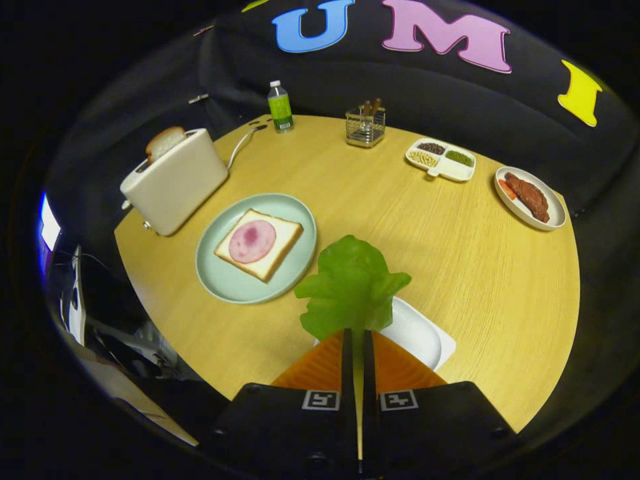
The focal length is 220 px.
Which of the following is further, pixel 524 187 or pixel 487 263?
pixel 524 187

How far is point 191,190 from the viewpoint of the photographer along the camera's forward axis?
0.392m

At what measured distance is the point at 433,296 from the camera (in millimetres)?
246

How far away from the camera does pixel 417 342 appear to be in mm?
207

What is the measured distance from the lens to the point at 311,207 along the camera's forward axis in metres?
0.392

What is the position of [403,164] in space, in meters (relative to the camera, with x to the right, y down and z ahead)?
(0.176, -0.194, 0.429)

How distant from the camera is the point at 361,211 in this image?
1.197 feet

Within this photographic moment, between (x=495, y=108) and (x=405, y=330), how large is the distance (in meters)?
0.651

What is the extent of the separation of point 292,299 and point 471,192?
1.279 ft

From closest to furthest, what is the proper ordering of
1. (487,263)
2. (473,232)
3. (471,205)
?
1. (487,263)
2. (473,232)
3. (471,205)

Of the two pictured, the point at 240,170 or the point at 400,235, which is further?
the point at 240,170

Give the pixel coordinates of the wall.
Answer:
(528,127)

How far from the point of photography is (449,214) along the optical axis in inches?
12.67

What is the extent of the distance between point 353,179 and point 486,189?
0.918ft

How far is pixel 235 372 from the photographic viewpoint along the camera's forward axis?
0.229m

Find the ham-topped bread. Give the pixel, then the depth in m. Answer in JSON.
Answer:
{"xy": [258, 245], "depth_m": 0.317}

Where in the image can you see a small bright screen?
(48,227)

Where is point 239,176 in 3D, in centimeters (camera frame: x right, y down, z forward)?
(-20.5, -17.8, 49.5)

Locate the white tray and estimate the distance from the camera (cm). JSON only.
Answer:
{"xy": [426, 337], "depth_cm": 20.6}

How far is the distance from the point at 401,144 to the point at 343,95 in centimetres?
32.3

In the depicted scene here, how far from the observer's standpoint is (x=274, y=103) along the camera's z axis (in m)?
0.514

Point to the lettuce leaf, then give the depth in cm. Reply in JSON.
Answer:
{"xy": [351, 289], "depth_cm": 15.5}

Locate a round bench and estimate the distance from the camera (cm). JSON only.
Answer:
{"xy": [461, 267], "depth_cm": 26.0}
